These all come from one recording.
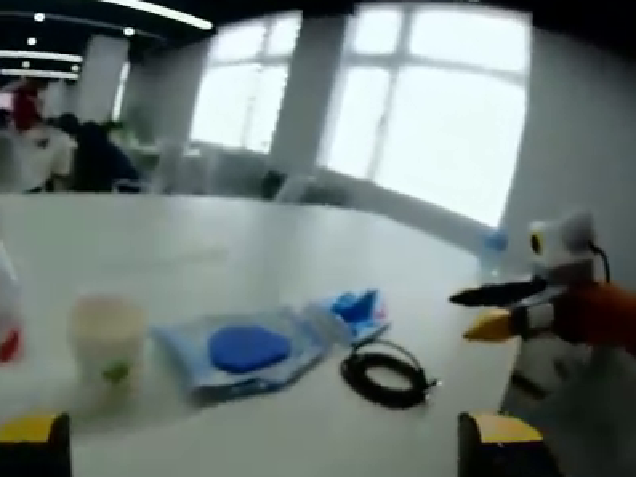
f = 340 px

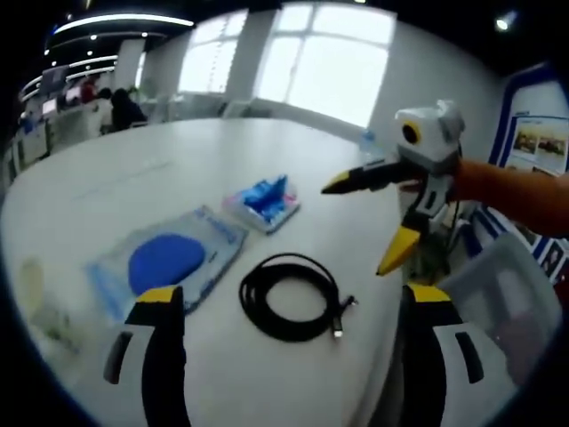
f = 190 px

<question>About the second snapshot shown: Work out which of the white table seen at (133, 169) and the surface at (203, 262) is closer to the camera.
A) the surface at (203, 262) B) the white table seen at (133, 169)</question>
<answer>A) the surface at (203, 262)</answer>
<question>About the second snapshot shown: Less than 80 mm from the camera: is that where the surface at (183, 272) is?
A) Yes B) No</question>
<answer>B) No</answer>
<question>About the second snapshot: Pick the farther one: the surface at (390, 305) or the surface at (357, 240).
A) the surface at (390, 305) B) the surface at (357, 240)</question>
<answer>B) the surface at (357, 240)</answer>
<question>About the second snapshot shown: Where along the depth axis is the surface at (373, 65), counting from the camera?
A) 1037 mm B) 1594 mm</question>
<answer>B) 1594 mm</answer>
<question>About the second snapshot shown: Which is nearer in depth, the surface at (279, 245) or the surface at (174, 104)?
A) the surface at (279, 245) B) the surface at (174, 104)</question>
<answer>A) the surface at (279, 245)</answer>
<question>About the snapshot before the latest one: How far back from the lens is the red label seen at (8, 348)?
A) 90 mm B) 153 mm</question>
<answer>B) 153 mm</answer>
